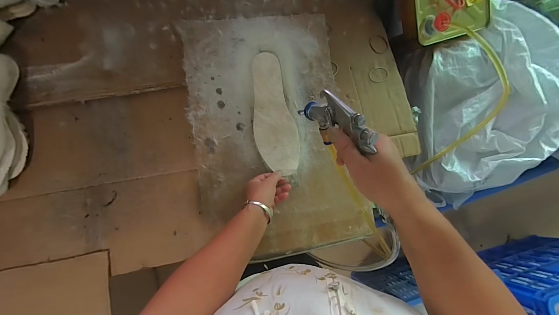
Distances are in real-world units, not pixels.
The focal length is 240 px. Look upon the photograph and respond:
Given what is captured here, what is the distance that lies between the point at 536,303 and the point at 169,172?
1.304 meters

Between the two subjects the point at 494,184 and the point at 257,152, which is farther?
the point at 494,184

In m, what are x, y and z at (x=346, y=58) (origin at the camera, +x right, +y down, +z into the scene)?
(0.176, -0.262, 0.633)

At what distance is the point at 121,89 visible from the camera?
0.537 meters

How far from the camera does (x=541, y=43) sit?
2.120 ft

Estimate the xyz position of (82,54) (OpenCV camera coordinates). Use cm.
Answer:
(-44.6, -23.4, 54.3)

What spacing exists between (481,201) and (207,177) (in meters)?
1.625

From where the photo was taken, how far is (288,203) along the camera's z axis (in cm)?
54.1

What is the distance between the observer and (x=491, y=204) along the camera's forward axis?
1.395 meters

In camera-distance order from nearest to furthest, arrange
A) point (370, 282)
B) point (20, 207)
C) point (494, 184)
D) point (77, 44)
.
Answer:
point (20, 207)
point (77, 44)
point (494, 184)
point (370, 282)

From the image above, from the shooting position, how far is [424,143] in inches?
26.74

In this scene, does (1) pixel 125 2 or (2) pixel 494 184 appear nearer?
(1) pixel 125 2

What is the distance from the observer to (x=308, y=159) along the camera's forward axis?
0.557m

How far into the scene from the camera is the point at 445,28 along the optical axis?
0.606 metres

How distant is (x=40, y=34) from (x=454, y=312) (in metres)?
0.895

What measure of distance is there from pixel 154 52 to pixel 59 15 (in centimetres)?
22.5

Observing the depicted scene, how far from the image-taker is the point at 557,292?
2.838ft

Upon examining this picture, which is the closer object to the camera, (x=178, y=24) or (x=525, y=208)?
(x=178, y=24)

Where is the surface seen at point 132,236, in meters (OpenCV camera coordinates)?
(-0.309, 0.166, 0.503)

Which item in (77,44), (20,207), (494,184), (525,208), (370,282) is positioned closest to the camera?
(20,207)

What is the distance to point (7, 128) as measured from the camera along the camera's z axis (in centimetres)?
46.8

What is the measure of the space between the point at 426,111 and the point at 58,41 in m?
0.920

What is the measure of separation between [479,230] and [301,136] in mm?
1479
